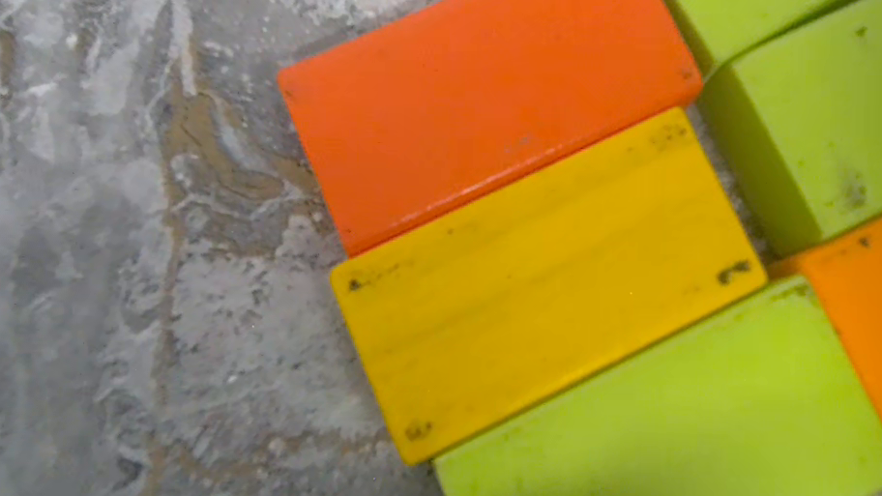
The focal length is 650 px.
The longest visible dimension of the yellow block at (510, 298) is 5.5 centimeters.
